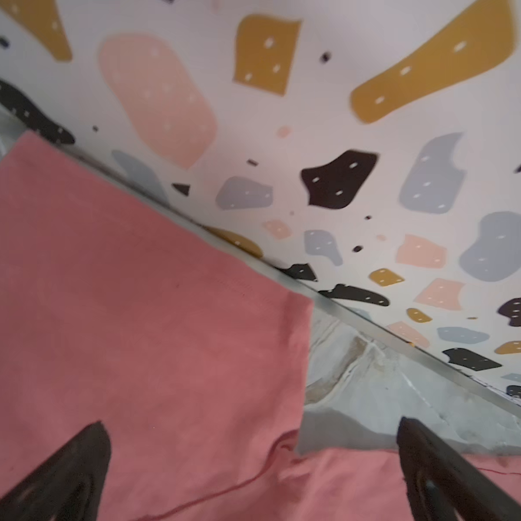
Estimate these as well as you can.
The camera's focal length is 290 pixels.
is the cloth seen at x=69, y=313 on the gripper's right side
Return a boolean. False
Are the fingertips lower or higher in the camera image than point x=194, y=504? Higher
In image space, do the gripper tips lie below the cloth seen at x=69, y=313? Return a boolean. True
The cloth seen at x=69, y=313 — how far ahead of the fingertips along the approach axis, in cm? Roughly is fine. 6
